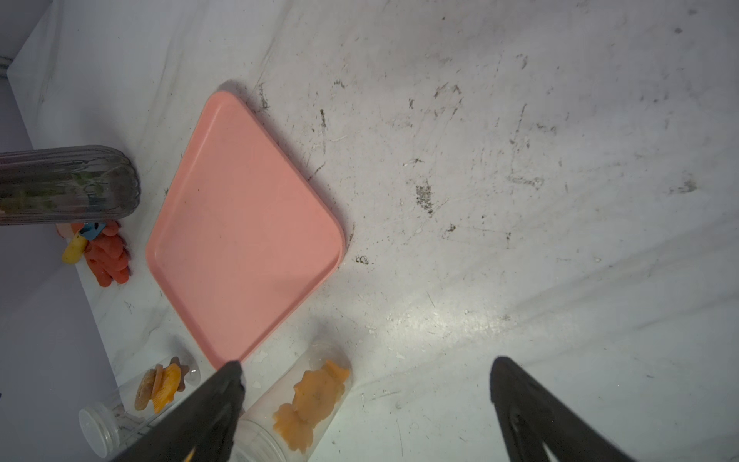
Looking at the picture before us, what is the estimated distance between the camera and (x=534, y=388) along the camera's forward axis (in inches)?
2.96

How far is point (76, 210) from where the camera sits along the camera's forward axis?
0.342 metres

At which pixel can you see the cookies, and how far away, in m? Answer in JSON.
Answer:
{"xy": [316, 400], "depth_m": 0.245}

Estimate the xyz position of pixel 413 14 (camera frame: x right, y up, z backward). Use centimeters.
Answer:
(3.7, 15.0, -19.7)

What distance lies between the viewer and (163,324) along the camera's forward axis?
444mm

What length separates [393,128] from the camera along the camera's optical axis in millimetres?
220

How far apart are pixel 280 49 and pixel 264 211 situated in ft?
0.503

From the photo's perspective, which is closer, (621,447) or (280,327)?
(621,447)

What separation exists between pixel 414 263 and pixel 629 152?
0.526ft

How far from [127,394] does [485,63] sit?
0.569 metres

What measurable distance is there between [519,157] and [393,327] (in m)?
0.178

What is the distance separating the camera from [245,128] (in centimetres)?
28.0

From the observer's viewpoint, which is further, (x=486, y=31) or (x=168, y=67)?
(x=168, y=67)

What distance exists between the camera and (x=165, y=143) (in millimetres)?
347

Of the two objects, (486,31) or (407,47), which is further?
(407,47)

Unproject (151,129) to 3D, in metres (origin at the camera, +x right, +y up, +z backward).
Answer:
(-0.293, 0.123, -0.354)

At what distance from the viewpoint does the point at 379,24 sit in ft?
0.684

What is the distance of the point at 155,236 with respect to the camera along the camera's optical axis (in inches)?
15.09
